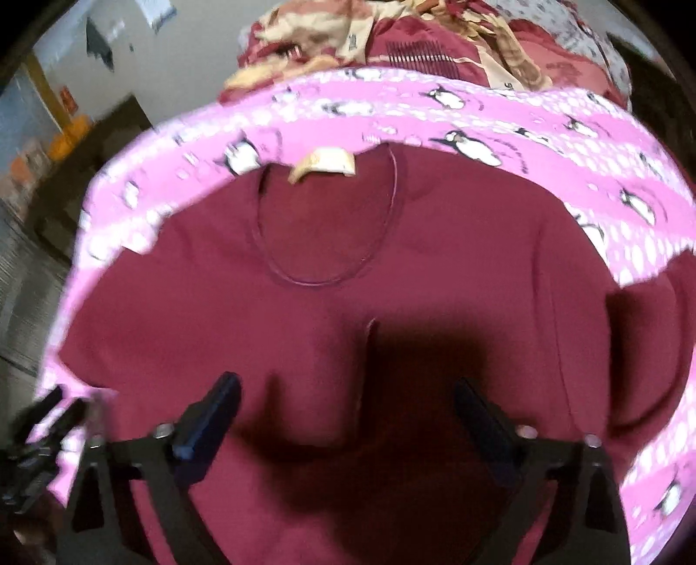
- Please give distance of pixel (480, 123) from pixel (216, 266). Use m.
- 0.262 m
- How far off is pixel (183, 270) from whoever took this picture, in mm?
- 196 mm
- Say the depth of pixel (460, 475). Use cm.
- 9.9 cm
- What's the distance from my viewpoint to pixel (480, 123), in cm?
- 18.4 cm
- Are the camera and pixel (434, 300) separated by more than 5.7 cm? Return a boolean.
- True
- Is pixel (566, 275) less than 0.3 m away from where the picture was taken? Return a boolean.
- True
